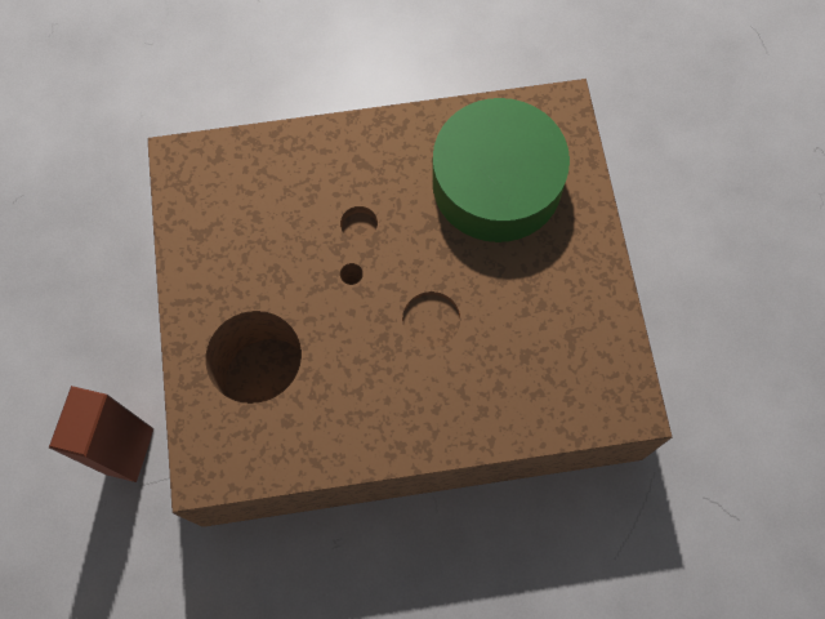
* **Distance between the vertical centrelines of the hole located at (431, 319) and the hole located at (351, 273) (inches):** 1.4
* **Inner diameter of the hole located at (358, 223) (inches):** 0.6
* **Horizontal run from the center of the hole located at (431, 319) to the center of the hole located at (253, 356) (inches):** 2.7
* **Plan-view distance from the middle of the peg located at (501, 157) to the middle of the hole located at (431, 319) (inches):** 2.5
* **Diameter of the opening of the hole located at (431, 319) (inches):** 0.9
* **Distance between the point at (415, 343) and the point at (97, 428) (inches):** 4.7
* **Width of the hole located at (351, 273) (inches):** 0.4
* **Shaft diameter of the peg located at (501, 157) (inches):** 2.1
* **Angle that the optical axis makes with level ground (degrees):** 71
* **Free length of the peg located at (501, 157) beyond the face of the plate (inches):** 0.8
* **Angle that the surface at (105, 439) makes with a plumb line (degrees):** 0
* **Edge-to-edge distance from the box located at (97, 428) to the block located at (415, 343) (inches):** 0.7
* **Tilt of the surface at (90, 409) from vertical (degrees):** 89
